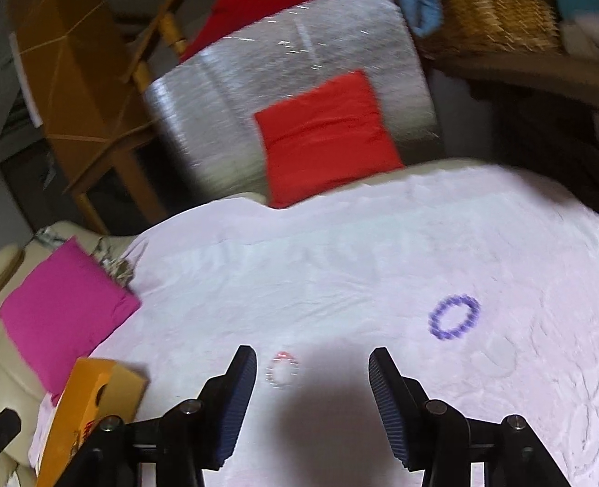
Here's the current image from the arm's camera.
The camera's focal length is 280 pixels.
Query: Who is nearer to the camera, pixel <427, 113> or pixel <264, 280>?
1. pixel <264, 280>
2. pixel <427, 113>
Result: 1
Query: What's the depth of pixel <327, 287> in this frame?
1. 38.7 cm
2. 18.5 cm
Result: 1
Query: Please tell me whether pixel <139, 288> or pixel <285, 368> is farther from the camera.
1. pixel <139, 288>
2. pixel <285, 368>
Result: 1
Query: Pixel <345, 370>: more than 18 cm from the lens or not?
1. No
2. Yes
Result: 2
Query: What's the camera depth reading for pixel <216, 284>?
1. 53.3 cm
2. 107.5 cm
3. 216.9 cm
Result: 1
